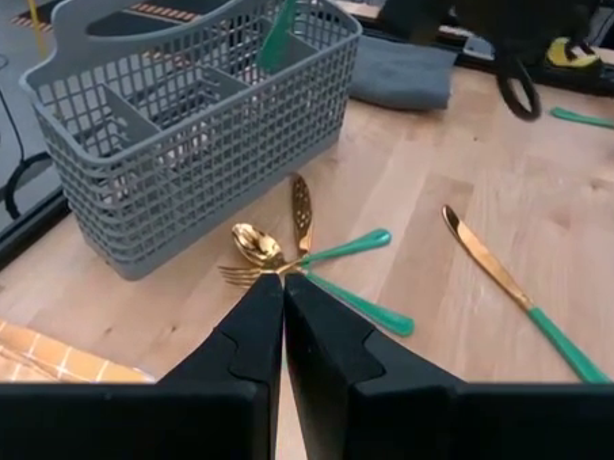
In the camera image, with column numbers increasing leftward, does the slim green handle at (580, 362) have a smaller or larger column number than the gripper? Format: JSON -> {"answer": "smaller"}
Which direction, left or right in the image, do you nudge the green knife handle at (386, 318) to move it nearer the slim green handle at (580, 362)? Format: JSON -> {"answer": "right"}
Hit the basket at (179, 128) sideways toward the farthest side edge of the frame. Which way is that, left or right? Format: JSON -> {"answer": "right"}
